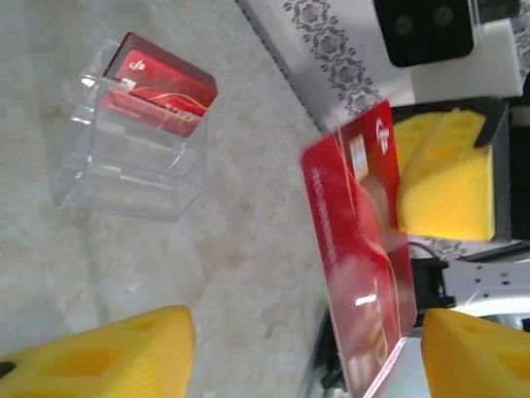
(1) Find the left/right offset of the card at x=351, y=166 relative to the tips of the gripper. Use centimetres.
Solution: Right: 1.1 centimetres
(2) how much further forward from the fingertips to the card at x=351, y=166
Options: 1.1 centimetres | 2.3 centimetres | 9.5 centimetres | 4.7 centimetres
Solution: 2.3 centimetres
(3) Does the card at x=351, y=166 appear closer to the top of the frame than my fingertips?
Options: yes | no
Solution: yes
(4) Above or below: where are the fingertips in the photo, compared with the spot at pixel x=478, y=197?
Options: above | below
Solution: below
